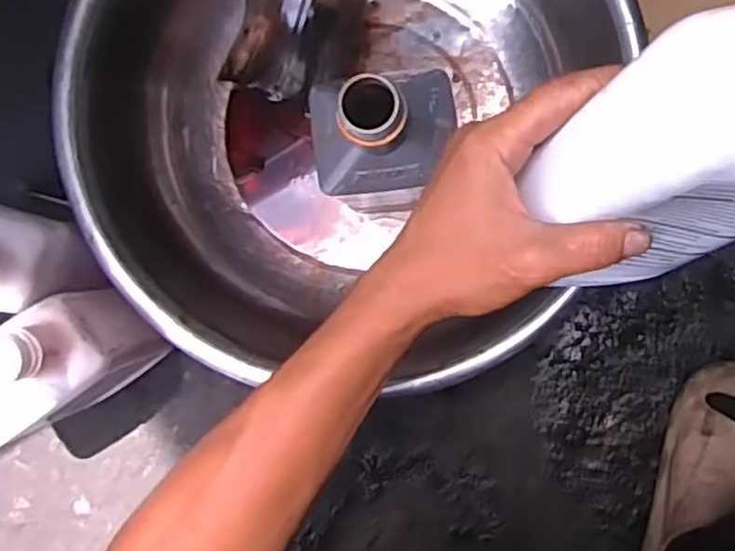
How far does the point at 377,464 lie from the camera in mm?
638

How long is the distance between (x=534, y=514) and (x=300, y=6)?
0.46m

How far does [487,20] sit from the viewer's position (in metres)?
0.61

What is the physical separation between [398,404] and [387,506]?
0.287ft

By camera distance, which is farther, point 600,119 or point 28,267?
point 28,267

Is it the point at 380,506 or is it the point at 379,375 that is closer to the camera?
the point at 379,375

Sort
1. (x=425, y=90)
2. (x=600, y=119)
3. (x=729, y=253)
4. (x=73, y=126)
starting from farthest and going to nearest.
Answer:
(x=729, y=253) > (x=73, y=126) > (x=425, y=90) > (x=600, y=119)

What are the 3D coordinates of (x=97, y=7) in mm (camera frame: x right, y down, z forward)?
(-191, -193, 540)

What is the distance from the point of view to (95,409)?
2.123 feet

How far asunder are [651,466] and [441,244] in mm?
396

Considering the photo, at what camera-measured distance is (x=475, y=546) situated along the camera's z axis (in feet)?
2.06

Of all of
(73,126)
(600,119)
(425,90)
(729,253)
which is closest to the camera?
(600,119)

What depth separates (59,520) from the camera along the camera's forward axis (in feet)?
2.21

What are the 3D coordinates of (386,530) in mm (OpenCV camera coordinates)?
(19, 218, 634)

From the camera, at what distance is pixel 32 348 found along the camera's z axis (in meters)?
0.44

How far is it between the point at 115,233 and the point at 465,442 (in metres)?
0.33

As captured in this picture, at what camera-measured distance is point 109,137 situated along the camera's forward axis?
55.1 cm

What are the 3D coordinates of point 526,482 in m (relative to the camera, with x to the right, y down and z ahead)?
(0.141, 0.181, 0.629)

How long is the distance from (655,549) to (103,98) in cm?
55.7

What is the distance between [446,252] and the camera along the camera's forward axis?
1.081 ft

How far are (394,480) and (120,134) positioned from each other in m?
0.36

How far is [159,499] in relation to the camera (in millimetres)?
354

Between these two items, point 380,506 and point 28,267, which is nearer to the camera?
point 28,267
